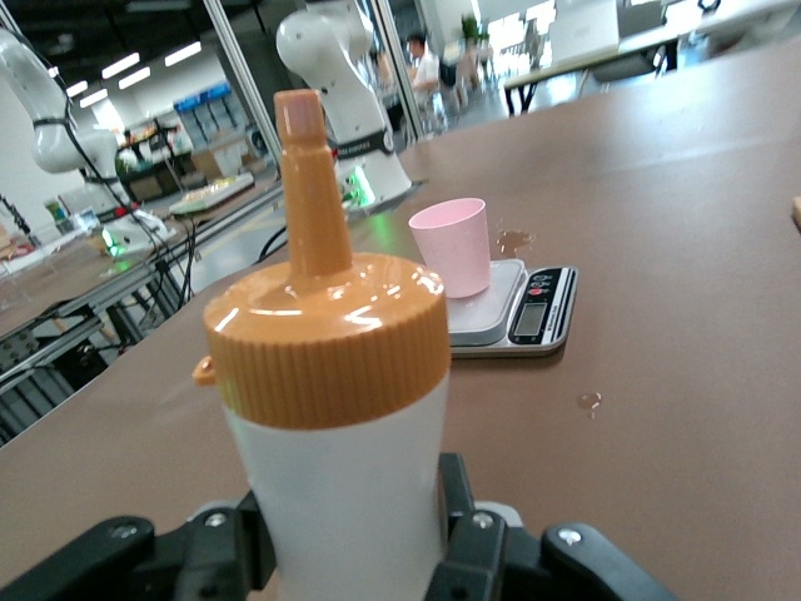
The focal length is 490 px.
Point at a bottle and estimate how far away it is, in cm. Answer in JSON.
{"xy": [328, 413], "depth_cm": 8.3}
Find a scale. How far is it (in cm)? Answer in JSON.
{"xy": [520, 313], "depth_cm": 46.2}
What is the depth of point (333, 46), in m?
0.925
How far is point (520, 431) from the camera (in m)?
0.361
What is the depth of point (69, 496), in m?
0.472
